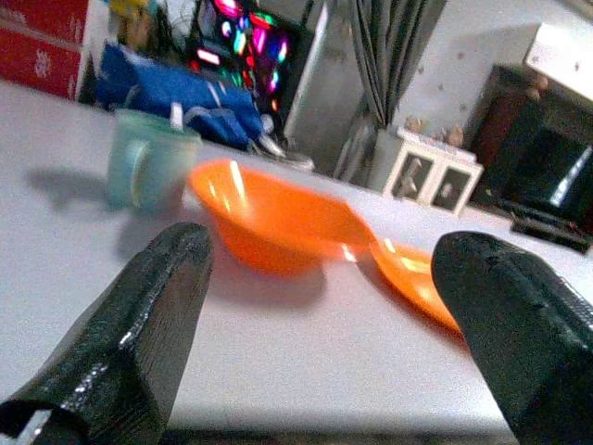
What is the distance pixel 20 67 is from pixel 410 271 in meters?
0.798

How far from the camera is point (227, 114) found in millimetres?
870

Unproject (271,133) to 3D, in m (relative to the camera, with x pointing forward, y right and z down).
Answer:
(1.160, -0.074, -0.255)

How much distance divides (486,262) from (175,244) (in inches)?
2.65

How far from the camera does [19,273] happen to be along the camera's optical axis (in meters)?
0.225

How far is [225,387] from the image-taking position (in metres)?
0.200

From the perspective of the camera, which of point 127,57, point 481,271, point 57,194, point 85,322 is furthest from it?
point 127,57

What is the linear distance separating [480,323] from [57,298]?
22.5 cm

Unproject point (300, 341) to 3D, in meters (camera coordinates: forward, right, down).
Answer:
(0.260, 0.003, 0.087)

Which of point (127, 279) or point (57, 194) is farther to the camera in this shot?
point (57, 194)

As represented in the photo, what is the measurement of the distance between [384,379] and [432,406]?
1.33 inches

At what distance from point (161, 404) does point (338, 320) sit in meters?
0.249

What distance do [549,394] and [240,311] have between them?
226 mm

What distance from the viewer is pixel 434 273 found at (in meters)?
0.106

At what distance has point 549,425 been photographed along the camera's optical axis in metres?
0.065

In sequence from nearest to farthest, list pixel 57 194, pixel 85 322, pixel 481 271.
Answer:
pixel 85 322 < pixel 481 271 < pixel 57 194

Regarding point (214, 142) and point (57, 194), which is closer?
point (57, 194)

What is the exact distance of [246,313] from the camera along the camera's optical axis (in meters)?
0.269

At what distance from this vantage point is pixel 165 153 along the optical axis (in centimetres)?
34.7

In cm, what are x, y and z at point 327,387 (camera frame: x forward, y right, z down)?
(22.7, 1.9, 10.5)

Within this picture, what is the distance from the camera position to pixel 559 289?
0.067m

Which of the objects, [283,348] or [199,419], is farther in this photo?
[283,348]

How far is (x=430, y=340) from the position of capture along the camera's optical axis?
12.77 inches
